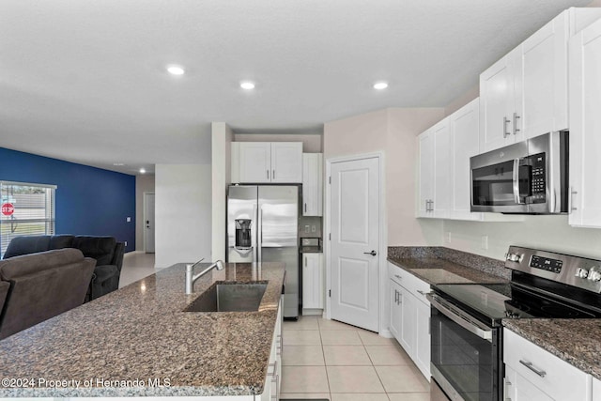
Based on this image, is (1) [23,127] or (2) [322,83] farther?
(1) [23,127]

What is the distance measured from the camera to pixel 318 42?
2.11 meters

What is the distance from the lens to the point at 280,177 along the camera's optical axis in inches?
171

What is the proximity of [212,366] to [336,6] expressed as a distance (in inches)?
69.5

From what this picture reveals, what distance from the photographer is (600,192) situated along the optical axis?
4.24ft

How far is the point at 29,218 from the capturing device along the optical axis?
6.43 metres

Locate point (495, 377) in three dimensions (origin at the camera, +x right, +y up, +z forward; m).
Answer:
(0.91, -0.83, 1.52)

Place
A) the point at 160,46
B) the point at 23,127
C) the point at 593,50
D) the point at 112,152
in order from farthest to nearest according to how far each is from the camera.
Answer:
1. the point at 112,152
2. the point at 23,127
3. the point at 160,46
4. the point at 593,50

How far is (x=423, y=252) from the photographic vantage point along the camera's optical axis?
3479 mm

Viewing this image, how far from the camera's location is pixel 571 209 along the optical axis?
143 cm

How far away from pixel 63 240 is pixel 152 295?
4.50 meters

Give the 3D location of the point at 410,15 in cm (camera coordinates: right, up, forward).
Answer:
(62, 104, 182)

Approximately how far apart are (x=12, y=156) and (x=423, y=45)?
712 centimetres

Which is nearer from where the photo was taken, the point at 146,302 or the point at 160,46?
the point at 146,302

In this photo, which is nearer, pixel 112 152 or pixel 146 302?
pixel 146 302

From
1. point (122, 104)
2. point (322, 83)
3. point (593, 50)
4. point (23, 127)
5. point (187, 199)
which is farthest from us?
point (187, 199)

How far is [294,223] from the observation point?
159 inches

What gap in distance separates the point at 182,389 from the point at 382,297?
2882 mm

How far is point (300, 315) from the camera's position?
4203 mm

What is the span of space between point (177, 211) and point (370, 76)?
643cm

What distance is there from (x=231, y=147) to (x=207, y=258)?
4.20 metres

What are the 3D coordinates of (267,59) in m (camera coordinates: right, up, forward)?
(-0.24, 1.03, 2.37)

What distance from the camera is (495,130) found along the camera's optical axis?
6.68ft
